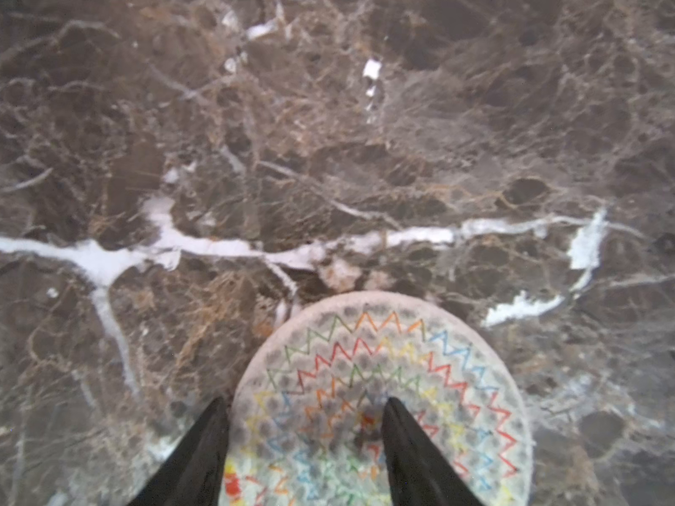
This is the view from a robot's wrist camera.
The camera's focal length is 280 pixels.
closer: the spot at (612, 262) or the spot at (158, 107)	spot at (158, 107)
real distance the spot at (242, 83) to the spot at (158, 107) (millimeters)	30
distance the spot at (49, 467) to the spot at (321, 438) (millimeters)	98
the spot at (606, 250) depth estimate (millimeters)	115
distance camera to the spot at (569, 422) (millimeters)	114
